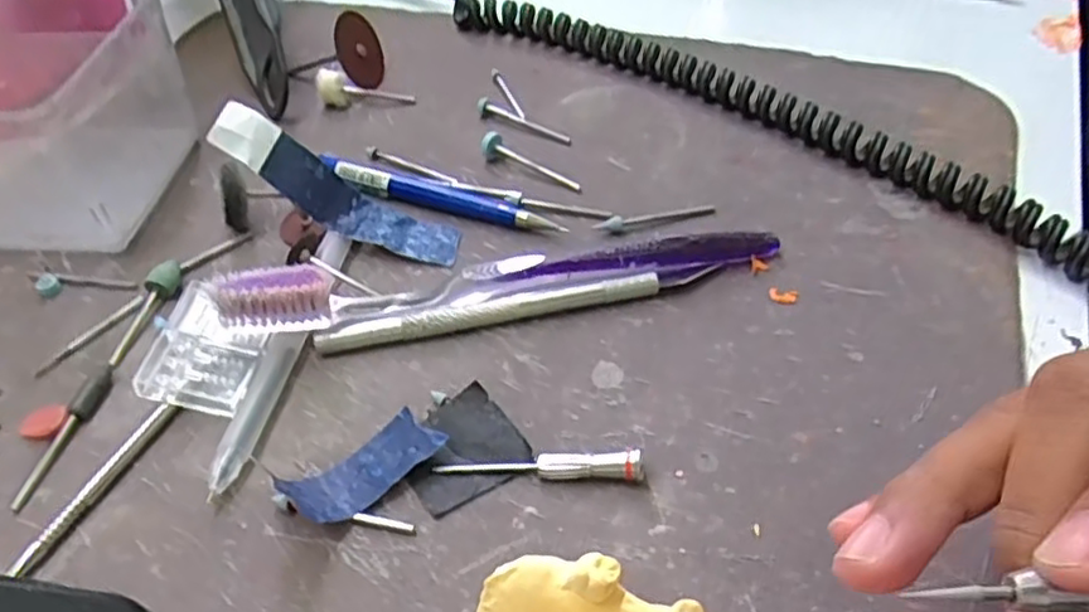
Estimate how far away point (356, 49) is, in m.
0.349
